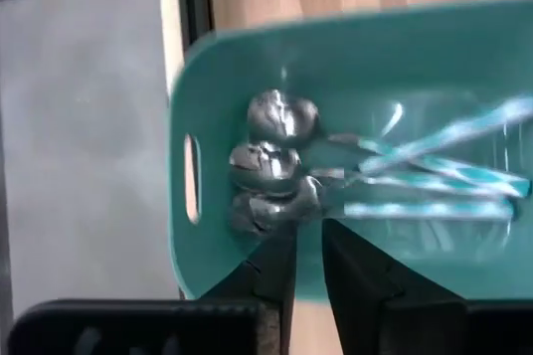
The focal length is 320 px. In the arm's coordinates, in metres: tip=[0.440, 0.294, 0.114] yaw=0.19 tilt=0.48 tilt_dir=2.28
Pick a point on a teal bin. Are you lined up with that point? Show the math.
Teal bin: at (410, 67)
Where the gripper would land: (340, 216)
Error right in the picture: about 0.045 m
Error up in the picture: about 0.092 m
Picture right, in the arm's axes = (cos(yaw), sin(yaw)) = (cos(0.19), sin(0.19)) = (0.982, 0.189)
Picture up, in the arm's axes = (-sin(yaw), cos(yaw)) = (-0.189, 0.982)
Move = error right * picture right + error up * picture up = 0.045 * (0.982, 0.189) + 0.092 * (-0.189, 0.982) = (0.027, 0.099) m
Goal = tip + move = (0.440, 0.294) + (0.027, 0.099) = (0.467, 0.393) m
Length of the move = sqrt(0.027^2 + 0.099^2) = 0.103 m
Lined up (within 0.02 m)? 0.103 >= 0.02, so no
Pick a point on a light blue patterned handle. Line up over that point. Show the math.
Light blue patterned handle: at (520, 107)
Where the gripper would land: (340, 216)
Error right in the picture: about 0.103 m
Error up in the picture: about 0.062 m
Picture right, in the arm's axes = (cos(yaw), sin(yaw)) = (cos(0.19), sin(0.19)) = (0.982, 0.189)
Picture up, in the arm's axes = (-sin(yaw), cos(yaw)) = (-0.189, 0.982)
Move = error right * picture right + error up * picture up = 0.103 * (0.982, 0.189) + 0.062 * (-0.189, 0.982) = (0.089, 0.080) m
Goal = tip + move = (0.440, 0.294) + (0.089, 0.080) = (0.529, 0.374) m
Length of the move = sqrt(0.089^2 + 0.080^2) = 0.120 m
Lined up to begin with (within 0.02 m)? 0.120 >= 0.02, so no
